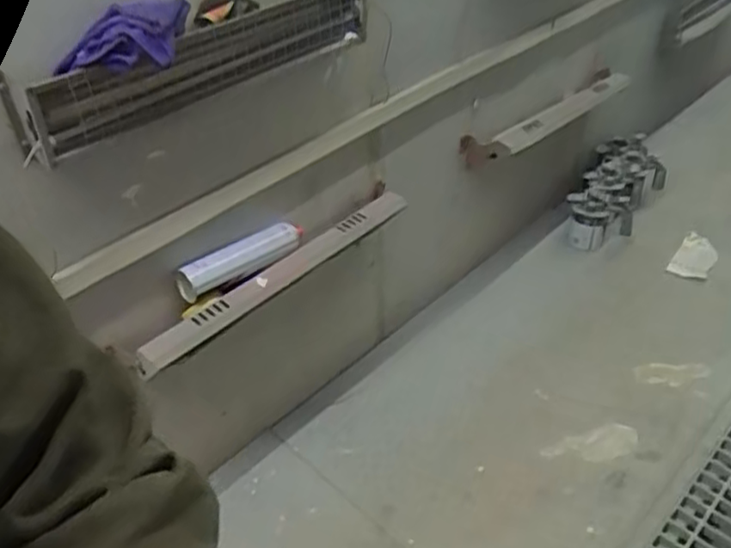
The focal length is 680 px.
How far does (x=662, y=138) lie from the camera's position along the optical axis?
2228mm

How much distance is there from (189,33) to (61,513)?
876 millimetres

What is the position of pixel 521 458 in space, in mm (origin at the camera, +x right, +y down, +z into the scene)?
(358, 424, 1563)

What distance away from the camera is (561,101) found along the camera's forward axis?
6.460ft

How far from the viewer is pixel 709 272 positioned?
198.4 centimetres

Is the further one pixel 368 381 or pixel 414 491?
pixel 368 381

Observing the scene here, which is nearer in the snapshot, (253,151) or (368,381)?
(253,151)

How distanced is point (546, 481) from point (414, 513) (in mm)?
303

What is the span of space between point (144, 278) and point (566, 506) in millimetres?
987

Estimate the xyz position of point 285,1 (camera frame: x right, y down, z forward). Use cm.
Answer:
(-12.7, -43.5, 107.3)

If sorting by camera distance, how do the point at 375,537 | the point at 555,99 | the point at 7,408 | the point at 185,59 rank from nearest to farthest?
the point at 7,408 → the point at 185,59 → the point at 375,537 → the point at 555,99

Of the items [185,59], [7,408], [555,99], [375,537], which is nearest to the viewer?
[7,408]

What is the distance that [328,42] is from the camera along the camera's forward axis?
116.4 cm

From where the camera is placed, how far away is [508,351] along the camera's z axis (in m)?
1.721

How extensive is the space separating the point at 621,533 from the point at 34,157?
1.286m

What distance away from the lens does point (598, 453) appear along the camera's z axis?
155.5 centimetres

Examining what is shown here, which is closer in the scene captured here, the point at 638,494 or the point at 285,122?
the point at 285,122

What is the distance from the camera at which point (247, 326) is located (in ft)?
5.019

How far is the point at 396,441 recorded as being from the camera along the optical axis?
161.7cm

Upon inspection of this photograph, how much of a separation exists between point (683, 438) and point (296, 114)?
3.800 ft

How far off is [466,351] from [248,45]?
1.025 m

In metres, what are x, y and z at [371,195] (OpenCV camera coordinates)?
(0.015, -0.178, 1.539)

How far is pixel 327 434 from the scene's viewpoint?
1.616m
